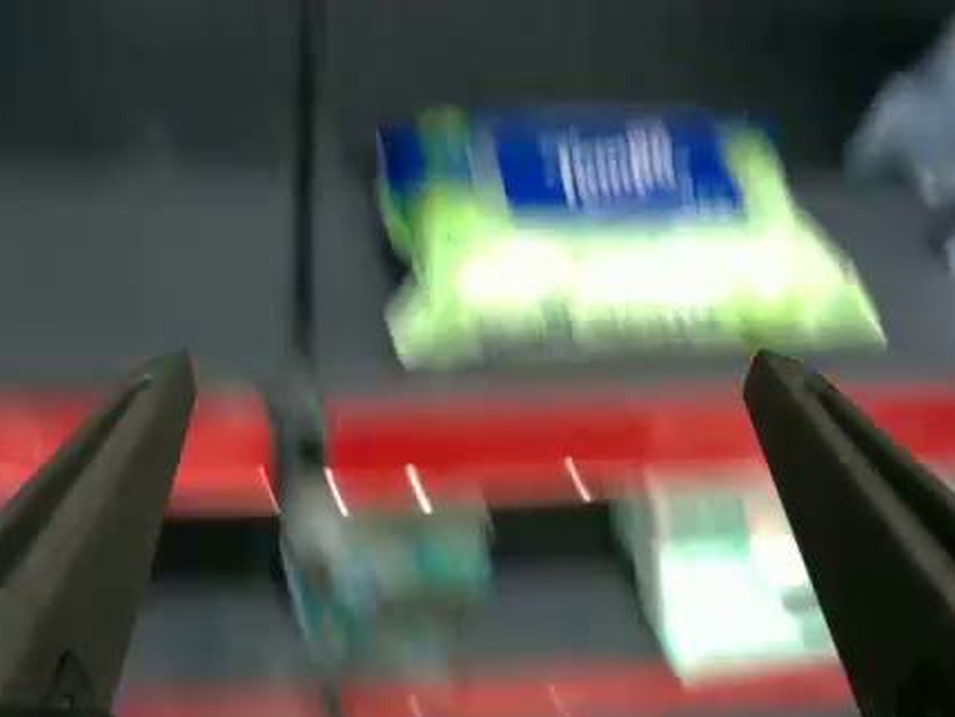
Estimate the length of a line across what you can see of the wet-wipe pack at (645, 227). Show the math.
True size ≈ 17.1 cm
Edge pixels: (390, 240), (806, 220)
Apparent size = √((806 − 390)² + (240 − 220)²) = 416 px
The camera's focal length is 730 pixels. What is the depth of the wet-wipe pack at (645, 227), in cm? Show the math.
Distance = focal length × true size ÷ apparent size = 730 × 17.1 ÷ 416 = 30.0 cm
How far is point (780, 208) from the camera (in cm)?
29.6
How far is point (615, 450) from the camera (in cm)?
30.8
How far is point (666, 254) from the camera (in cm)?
27.9
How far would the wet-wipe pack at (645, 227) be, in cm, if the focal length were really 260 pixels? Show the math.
Distance = focal length × true size ÷ apparent size = 260 × 17.1 ÷ 416 = 10.7 cm
